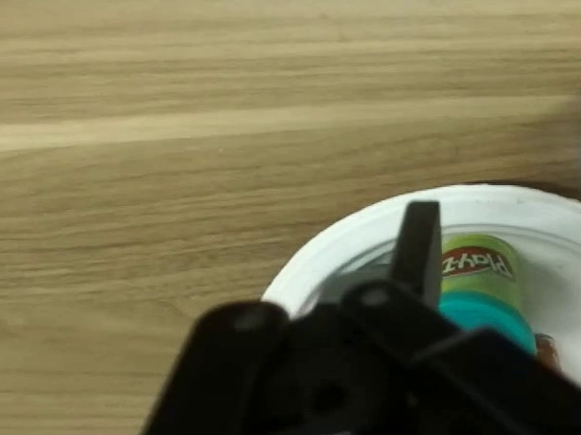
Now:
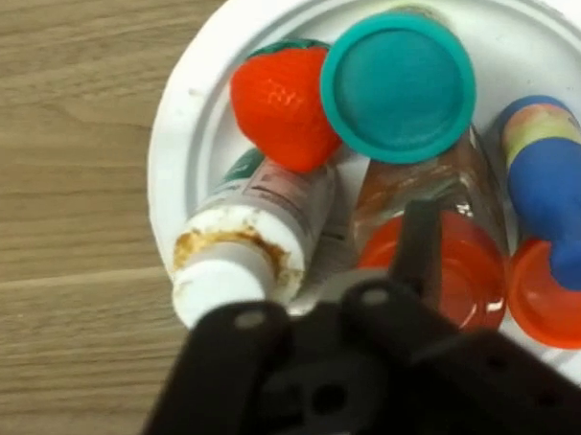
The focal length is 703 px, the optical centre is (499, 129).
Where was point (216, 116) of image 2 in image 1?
hidden
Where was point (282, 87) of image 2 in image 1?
hidden
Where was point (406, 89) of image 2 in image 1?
hidden
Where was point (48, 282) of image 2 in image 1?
out of view
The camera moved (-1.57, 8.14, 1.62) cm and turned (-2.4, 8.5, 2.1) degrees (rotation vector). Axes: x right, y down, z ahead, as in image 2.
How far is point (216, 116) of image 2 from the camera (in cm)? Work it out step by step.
Match in image 1: hidden, so can't triangulate
Depth by eye ≈ 27.0 cm
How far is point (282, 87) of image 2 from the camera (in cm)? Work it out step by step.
Match in image 1: hidden, so can't triangulate
Depth by eye ≈ 24.1 cm
